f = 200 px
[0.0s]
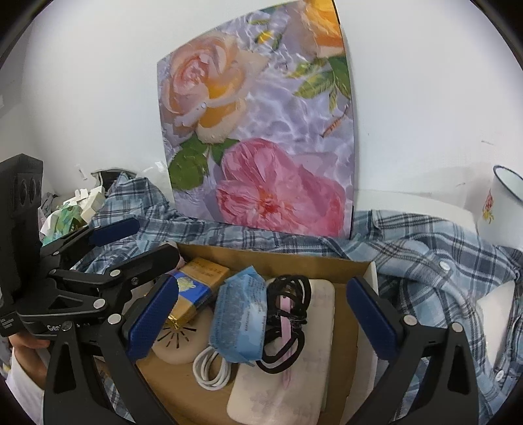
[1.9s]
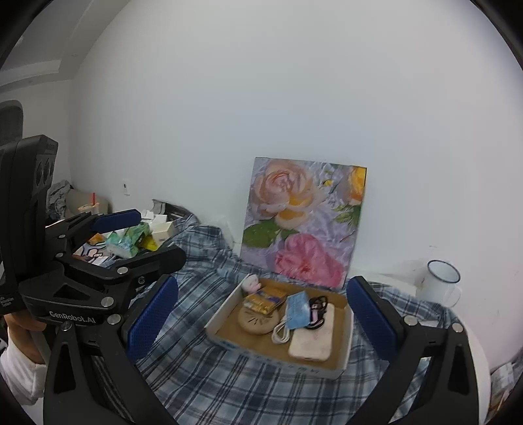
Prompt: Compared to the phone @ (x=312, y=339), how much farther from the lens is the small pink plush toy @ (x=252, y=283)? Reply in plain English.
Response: Roughly 11.1 centimeters.

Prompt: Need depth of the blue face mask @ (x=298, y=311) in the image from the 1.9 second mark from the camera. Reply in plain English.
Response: It's about 33.0 centimeters away.

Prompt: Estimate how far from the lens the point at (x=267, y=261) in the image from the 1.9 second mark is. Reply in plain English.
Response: That's 53.2 centimeters.

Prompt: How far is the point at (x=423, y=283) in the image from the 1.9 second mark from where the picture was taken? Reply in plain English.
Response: I'd say 35.8 centimeters.

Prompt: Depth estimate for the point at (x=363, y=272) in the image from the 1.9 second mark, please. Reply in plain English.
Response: About 51.9 centimeters.

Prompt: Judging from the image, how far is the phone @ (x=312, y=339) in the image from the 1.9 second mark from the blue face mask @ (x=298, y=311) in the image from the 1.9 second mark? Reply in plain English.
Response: 6.0 centimeters

